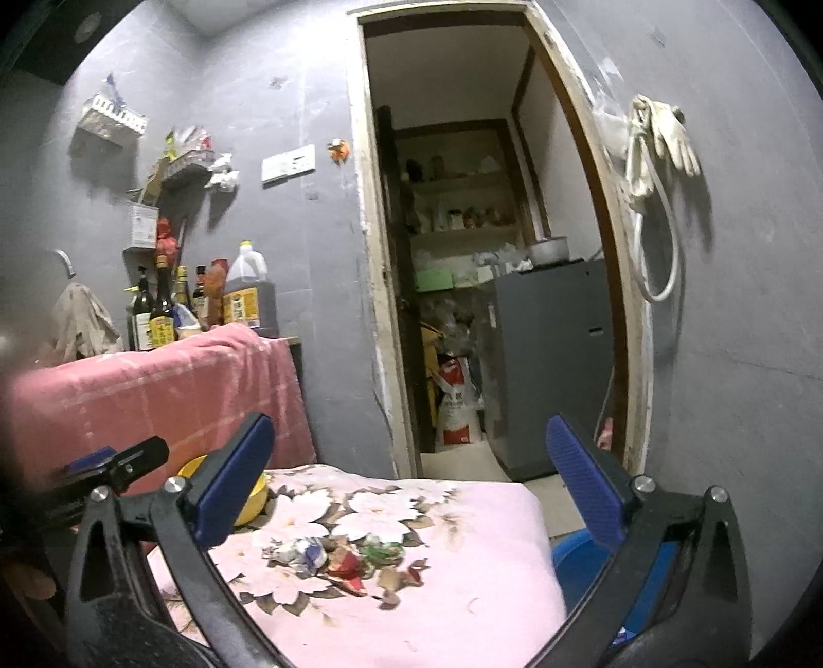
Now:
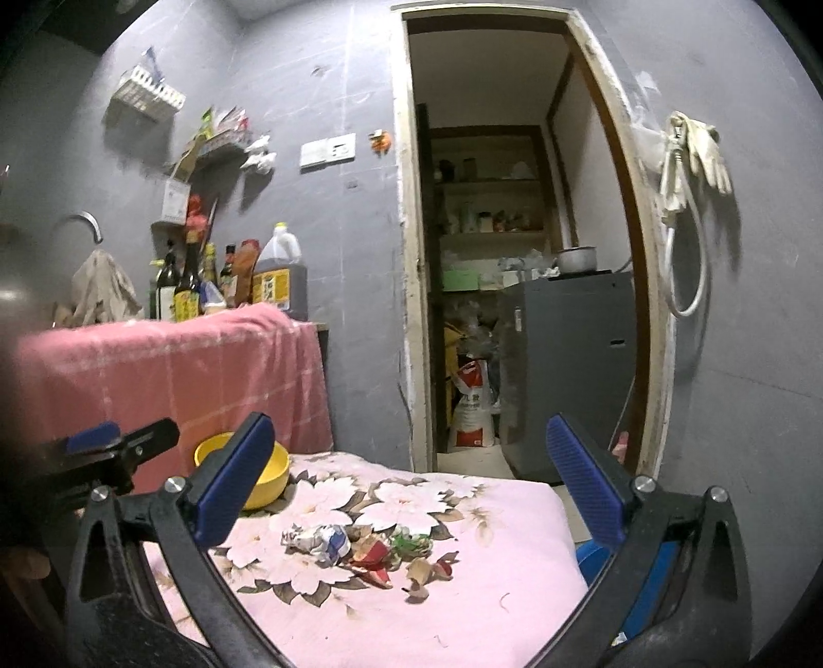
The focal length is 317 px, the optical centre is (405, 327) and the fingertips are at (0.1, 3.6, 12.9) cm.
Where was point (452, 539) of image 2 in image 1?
[423, 545]
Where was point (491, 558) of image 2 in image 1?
[460, 563]
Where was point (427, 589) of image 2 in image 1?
[399, 596]
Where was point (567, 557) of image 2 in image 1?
[539, 559]
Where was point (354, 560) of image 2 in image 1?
[329, 570]
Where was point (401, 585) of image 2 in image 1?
[373, 593]
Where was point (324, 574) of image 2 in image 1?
[303, 584]
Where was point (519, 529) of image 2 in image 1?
[490, 532]
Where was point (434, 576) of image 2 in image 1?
[405, 583]
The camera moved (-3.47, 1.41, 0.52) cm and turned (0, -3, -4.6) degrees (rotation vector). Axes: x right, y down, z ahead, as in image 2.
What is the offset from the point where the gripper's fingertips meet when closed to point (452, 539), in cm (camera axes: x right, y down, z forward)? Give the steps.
Match in image 1: (423, 545)
Lens distortion: too large to triangulate
Depth ≈ 27.8 cm
Right of the camera ≈ 5.0 cm
Down from the camera ≈ 22.5 cm
Offset = (right, down, depth) − fingertips = (5.0, 22.5, 27.8) − (0.1, 3.6, 12.9) = (4.9, 18.9, 14.9) cm
Between the fingers? no
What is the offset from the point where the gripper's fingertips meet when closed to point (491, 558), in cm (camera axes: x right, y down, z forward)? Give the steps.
Match in image 1: (460, 563)
Lens distortion: too large to triangulate
Depth ≈ 23.8 cm
Right of the camera ≈ 8.3 cm
Down from the camera ≈ 22.5 cm
Offset = (right, down, depth) − fingertips = (8.3, 22.5, 23.8) − (0.1, 3.6, 12.9) = (8.2, 18.9, 10.9) cm
Between the fingers? no
